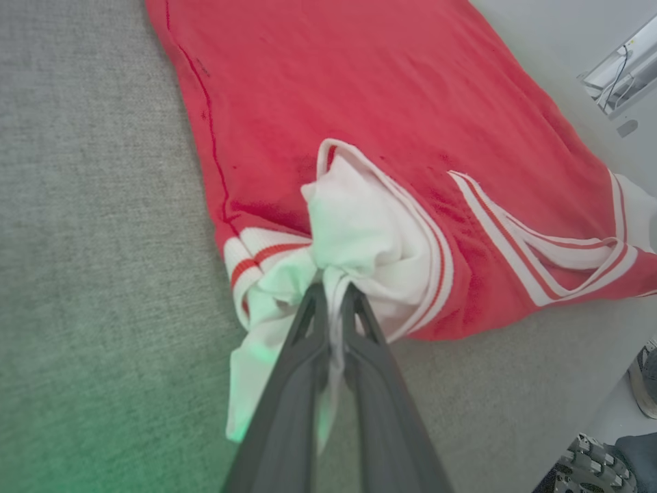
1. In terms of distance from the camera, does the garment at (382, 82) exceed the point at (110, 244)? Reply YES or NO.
YES
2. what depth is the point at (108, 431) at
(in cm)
8.7 centimetres
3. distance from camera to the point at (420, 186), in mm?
172 millimetres
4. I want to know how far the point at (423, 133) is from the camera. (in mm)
197 millimetres
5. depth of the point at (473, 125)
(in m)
0.229 metres
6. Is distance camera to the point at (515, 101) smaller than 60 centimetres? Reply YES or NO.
YES
